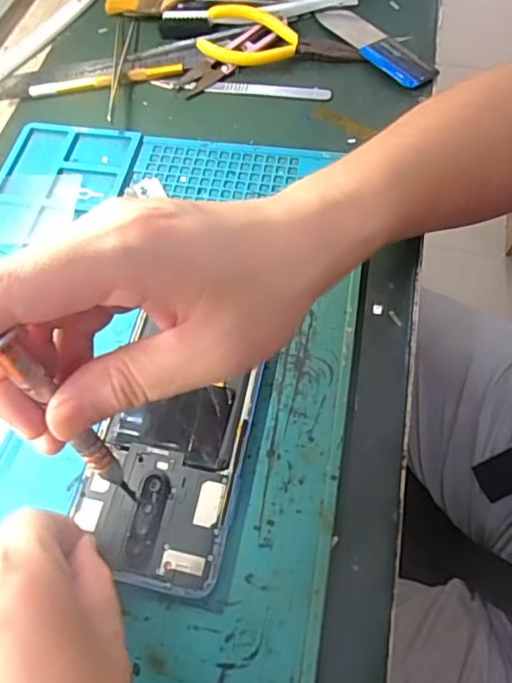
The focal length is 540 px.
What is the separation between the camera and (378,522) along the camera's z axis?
262mm

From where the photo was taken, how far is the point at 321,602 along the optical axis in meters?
0.25

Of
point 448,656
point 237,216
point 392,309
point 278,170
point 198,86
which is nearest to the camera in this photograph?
point 237,216

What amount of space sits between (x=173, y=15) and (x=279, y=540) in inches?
15.00

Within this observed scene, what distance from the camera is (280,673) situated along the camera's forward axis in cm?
24.3

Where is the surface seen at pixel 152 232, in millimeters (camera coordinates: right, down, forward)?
(-32, -35, 163)

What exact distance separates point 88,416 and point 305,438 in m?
0.12

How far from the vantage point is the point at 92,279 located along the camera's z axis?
15.8cm

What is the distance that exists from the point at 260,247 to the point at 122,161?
0.696 ft

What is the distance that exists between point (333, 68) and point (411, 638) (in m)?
0.43

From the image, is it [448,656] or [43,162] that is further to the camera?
[448,656]

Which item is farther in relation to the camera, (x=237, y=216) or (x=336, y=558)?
(x=336, y=558)

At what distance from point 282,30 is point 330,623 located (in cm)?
37.7

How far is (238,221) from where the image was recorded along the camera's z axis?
0.600ft

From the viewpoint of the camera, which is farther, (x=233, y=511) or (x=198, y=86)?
(x=198, y=86)

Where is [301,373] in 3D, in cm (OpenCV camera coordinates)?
(2.4, 1.4, 29.0)

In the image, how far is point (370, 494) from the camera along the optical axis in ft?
0.87

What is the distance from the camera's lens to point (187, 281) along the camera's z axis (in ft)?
0.56

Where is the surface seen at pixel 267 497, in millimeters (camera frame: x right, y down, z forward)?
(5, 71, 269)

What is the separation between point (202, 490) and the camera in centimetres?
26.6

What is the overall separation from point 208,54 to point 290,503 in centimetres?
31.2

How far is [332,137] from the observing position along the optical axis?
0.35 m

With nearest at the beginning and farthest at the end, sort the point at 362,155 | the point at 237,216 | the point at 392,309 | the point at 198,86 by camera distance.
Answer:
1. the point at 237,216
2. the point at 362,155
3. the point at 392,309
4. the point at 198,86
